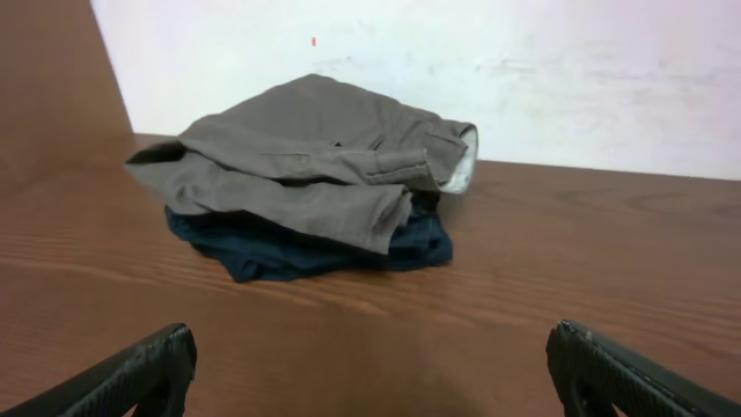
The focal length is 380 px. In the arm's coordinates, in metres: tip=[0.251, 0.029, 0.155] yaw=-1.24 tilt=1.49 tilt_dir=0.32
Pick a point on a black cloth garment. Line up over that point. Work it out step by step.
Black cloth garment: at (263, 250)
Spot straight below the gripper: below the picture
Gap right in the picture: about -0.094 m
Gap up in the picture: about 0.209 m
Picture right, in the arm's axes = (cos(yaw), sin(yaw)) = (cos(-1.24), sin(-1.24)) = (0.325, -0.946)
Picture up, in the arm's axes = (-sin(yaw), cos(yaw)) = (0.946, 0.325)
Move = gap right * picture right + gap up * picture up = -0.094 * (0.325, -0.946) + 0.209 * (0.946, 0.325) = (0.167, 0.157) m
Target = tip + move = (0.251, 0.029) + (0.167, 0.157) = (0.418, 0.186) m
Distance to move = sqrt(0.167^2 + 0.157^2) = 0.229 m
Lined up to begin with (within 0.02 m)? 0.229 >= 0.02, so no
